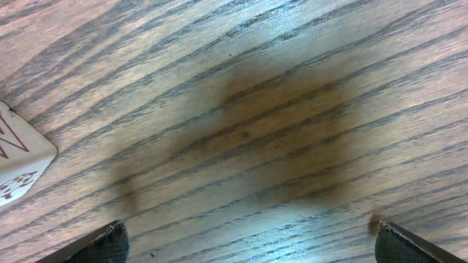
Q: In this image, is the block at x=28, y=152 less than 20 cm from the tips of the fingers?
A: yep
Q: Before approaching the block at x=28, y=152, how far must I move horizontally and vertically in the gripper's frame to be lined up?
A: 8.1 cm left, 2.9 cm up
